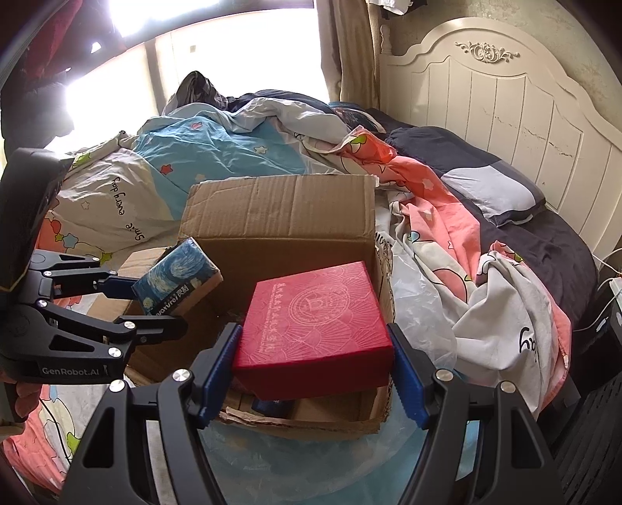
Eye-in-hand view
pixel 251,445 depth (millimeters): 220
depth of pixel 152,109 (millimeters): 906
pixel 456,104/pixel 264,302 closer to camera: pixel 264,302
front-most of pixel 431,142, pixel 507,307: pixel 507,307
